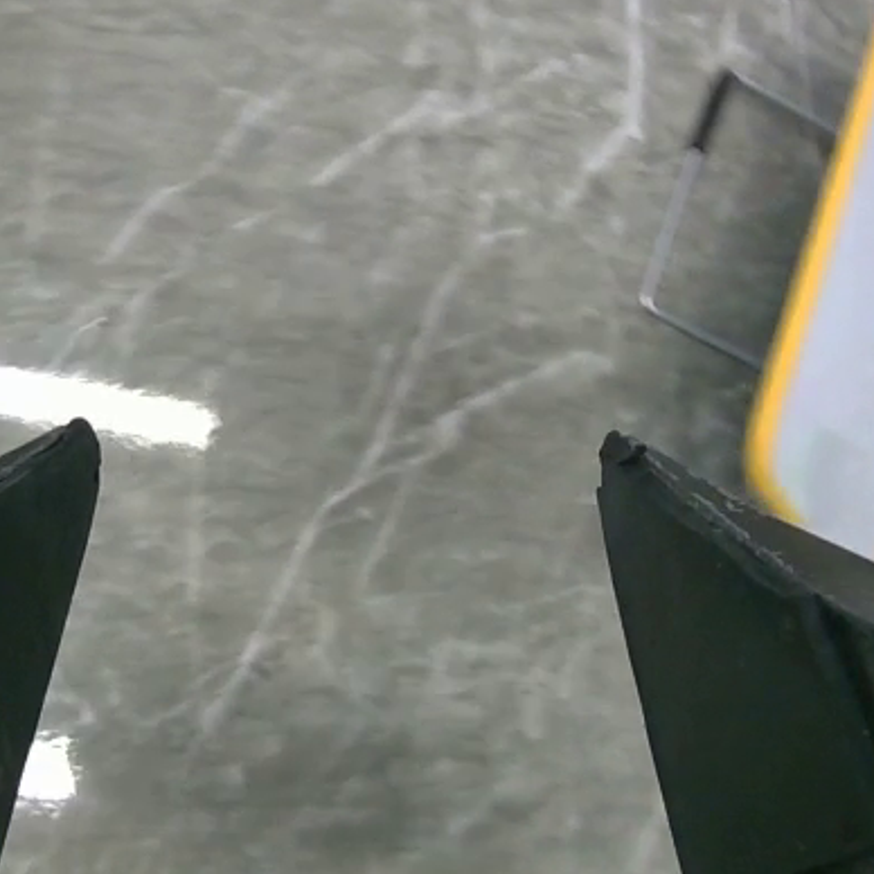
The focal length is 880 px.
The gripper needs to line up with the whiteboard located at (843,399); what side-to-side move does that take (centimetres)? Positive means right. +17.1
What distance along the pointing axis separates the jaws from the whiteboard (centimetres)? 10.7
